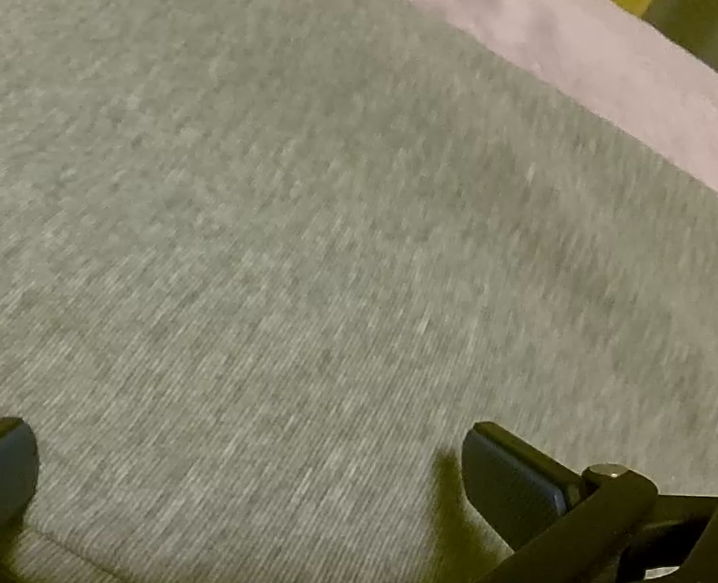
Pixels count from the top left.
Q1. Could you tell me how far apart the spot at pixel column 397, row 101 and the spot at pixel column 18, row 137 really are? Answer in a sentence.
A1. A string stretched from the spot at pixel column 397, row 101 to the spot at pixel column 18, row 137 would measure 118 mm.

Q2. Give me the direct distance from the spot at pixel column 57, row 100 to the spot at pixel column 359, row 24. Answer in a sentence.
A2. The spot at pixel column 57, row 100 and the spot at pixel column 359, row 24 are 106 mm apart.

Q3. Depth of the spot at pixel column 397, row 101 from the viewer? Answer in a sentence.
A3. The photo places the spot at pixel column 397, row 101 at a depth of 220 mm.

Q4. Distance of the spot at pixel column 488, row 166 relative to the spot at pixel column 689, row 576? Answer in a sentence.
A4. The Euclidean distance from the spot at pixel column 689, row 576 to the spot at pixel column 488, row 166 measures 164 mm.

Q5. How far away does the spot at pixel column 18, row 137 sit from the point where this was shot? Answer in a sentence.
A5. The photo places the spot at pixel column 18, row 137 at a depth of 173 mm.

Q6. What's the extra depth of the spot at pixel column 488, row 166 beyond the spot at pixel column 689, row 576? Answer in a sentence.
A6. The spot at pixel column 488, row 166 is farther from the camera than the spot at pixel column 689, row 576 by 148 mm.

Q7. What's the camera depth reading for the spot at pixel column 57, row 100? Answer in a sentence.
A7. From the lens, the spot at pixel column 57, row 100 is about 186 mm away.

